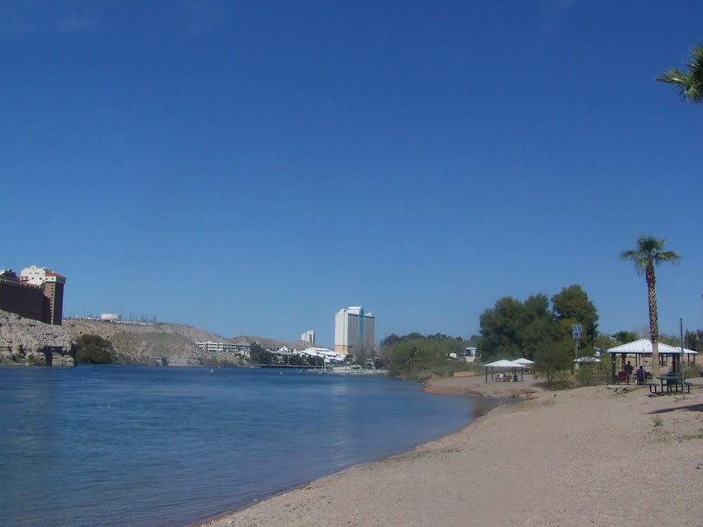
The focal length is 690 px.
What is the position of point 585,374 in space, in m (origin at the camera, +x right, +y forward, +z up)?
(13.42, 39.44, -6.35)

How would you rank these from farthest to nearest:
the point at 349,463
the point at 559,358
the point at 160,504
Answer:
1. the point at 559,358
2. the point at 349,463
3. the point at 160,504

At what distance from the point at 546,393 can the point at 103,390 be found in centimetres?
3984

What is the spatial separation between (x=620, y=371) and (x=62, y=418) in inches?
1034

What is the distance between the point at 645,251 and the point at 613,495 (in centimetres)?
2411

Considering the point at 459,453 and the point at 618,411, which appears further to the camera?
the point at 618,411

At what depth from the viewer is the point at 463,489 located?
10.7 metres

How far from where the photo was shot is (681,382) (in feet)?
71.5

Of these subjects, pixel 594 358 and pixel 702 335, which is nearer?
pixel 594 358

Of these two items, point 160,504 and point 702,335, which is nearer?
point 160,504

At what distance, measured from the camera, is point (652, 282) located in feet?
97.5

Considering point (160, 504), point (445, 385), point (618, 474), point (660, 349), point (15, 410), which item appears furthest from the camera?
point (445, 385)

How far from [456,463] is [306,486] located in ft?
9.94

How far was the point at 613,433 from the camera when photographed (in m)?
14.6

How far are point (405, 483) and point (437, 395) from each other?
4599cm

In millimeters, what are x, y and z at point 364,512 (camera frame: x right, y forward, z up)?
(190, 9785, -3498)

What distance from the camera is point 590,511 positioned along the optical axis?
7.85 meters

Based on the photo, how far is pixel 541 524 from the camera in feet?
24.9

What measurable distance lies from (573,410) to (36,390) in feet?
154

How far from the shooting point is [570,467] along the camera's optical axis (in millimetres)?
11183

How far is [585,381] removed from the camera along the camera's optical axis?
3914 centimetres

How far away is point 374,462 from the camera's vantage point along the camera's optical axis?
16878 millimetres

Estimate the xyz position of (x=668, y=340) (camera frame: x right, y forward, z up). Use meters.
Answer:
(26.82, 58.03, -6.51)
